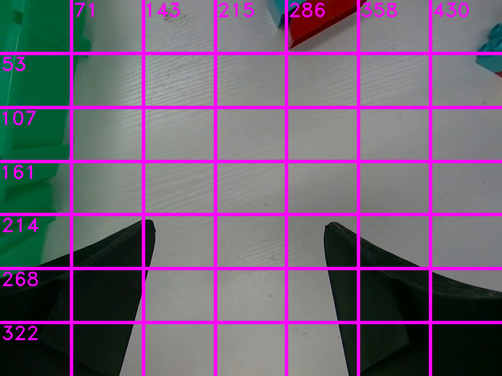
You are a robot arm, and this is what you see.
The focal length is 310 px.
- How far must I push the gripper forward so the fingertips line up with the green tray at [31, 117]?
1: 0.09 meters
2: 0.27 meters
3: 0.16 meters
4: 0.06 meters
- 1
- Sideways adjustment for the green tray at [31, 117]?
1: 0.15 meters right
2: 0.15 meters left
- 2
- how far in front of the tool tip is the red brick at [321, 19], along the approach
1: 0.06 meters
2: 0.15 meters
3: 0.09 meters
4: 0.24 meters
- 2
